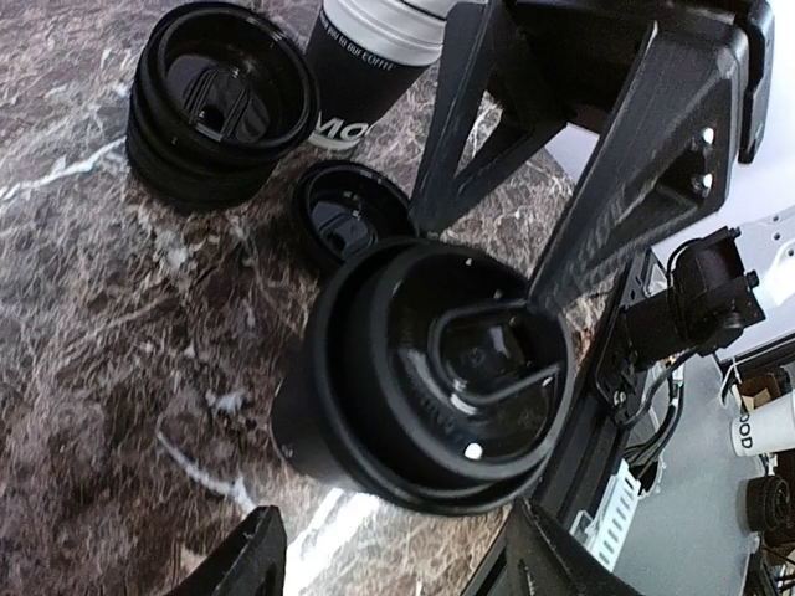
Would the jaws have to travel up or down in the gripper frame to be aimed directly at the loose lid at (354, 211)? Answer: up
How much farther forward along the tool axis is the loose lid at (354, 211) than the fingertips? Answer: 20.7 centimetres
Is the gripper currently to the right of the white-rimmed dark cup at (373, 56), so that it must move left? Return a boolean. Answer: true
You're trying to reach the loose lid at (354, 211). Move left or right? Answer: left
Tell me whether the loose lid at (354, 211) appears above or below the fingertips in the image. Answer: above
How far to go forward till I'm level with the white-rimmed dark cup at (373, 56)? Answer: 18.4 centimetres
